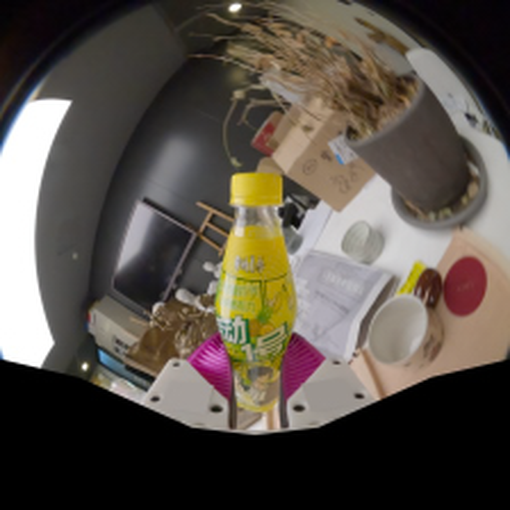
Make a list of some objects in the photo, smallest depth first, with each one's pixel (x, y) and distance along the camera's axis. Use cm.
- yellow snack wrapper: [417, 269]; 24.6 cm
- cardboard box: [303, 153]; 49.8 cm
- brown paper bag: [190, 328]; 61.5 cm
- wooden easel: [212, 212]; 223.1 cm
- black television: [153, 251]; 235.5 cm
- cardboard box: [114, 328]; 248.6 cm

